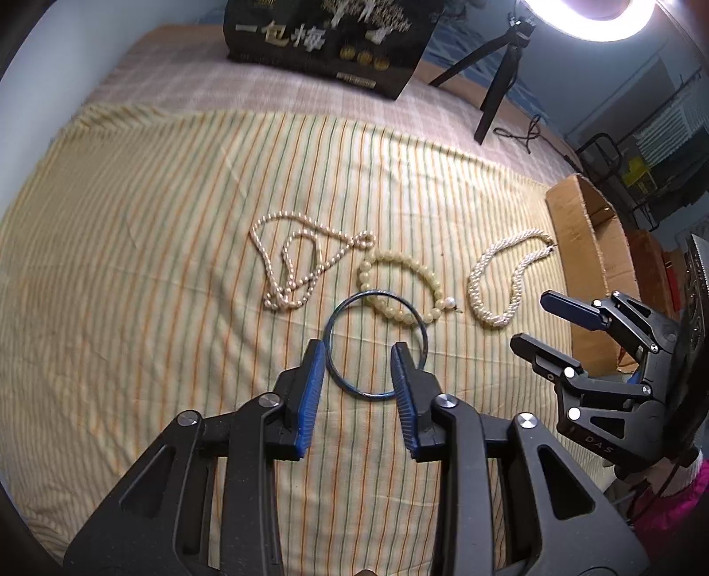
Operator: Which has the larger distance to the camera, pixel (434, 432) or pixel (186, 235)?
Robot: pixel (186, 235)
Operator: Which has the larger distance to the camera, pixel (316, 483) or pixel (465, 212)?
Robot: pixel (465, 212)
Operator: Which has the larger distance to the camera, pixel (283, 399) or pixel (363, 205)?
Robot: pixel (363, 205)
Operator: Find the depth of pixel (467, 249). Give it in meters. Number only.
Robot: 0.22
Operator: What is the Euclidean distance between pixel (363, 205) and pixel (186, 235)? Give it in meters. Number only.
Robot: 0.13
Operator: Pixel (434, 432) to pixel (283, 399), how far? Give it in meters. Number only.
Robot: 0.05
